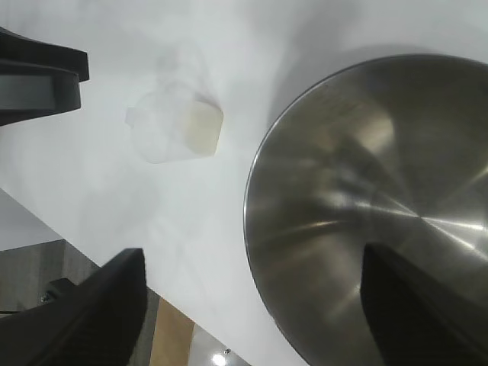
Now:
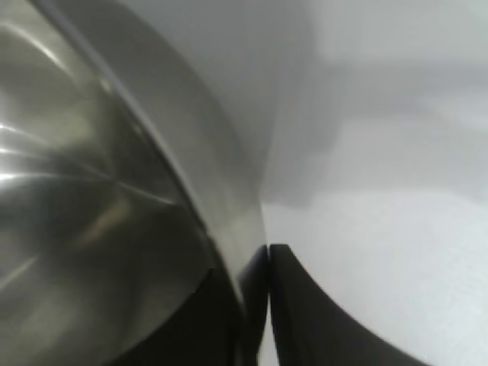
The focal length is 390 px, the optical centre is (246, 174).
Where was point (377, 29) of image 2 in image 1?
out of view
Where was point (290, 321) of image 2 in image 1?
on the gripper
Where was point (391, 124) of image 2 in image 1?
out of view
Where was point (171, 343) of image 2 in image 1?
on the gripper
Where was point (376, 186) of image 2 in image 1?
out of view
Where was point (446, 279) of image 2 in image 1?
out of view
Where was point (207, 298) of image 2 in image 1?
on the gripper
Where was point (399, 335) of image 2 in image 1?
out of view
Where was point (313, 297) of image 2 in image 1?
on the gripper
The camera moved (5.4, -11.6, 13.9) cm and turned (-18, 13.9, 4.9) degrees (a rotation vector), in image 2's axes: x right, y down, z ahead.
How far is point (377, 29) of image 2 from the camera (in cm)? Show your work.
Match in image 1: out of view, so can't triangulate
Estimated depth ≈ 13.9 cm
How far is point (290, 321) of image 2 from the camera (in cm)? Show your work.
Match in image 1: it moves with the camera, so can't triangulate
Estimated depth ≈ 8.0 cm
